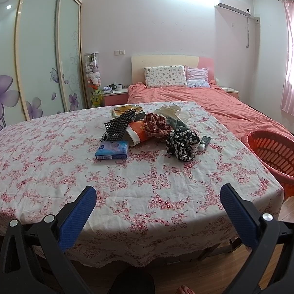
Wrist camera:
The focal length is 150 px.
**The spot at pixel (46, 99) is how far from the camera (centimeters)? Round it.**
approximately 131 centimeters

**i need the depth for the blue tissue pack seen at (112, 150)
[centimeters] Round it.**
approximately 33 centimeters

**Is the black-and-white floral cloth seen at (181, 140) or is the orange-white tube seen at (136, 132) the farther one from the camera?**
the orange-white tube

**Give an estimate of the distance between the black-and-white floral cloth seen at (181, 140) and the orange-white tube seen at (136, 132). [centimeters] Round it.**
approximately 11 centimeters

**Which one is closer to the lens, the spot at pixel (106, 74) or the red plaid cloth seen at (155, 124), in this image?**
the red plaid cloth seen at (155, 124)

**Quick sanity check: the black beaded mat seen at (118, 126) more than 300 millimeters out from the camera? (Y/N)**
Y

